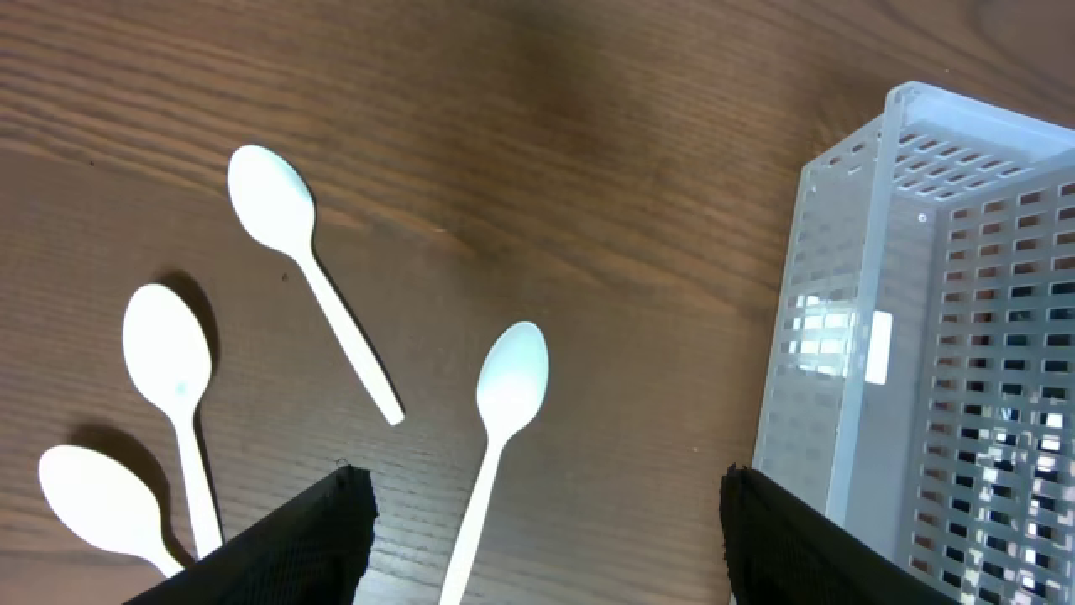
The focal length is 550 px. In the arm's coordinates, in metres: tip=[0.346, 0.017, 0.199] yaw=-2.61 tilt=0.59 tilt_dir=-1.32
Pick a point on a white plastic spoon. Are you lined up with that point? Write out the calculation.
White plastic spoon: pixel (266, 187)
Spot straight below the gripper: (471, 403)
Gap right in the image: about -0.111 m
Gap up in the image: about 0.114 m
Image right, in the arm's axes = (cos(yaw), sin(yaw)) = (cos(-2.61), sin(-2.61)) = (-0.862, -0.507)
Image up, in the arm's axes = (-sin(yaw), cos(yaw)) = (0.507, -0.862)
Move = gap right * image right + gap up * image up = -0.111 * (-0.862, -0.507) + 0.114 * (0.507, -0.862) = (0.153, -0.042) m
New position = tip + move = (0.346, 0.017) + (0.153, -0.042) = (0.499, -0.025) m
Length of the move = sqrt(0.153^2 + (-0.042)^2) = 0.159 m
Lined up (within 0.02 m)? 0.159 >= 0.02, so no
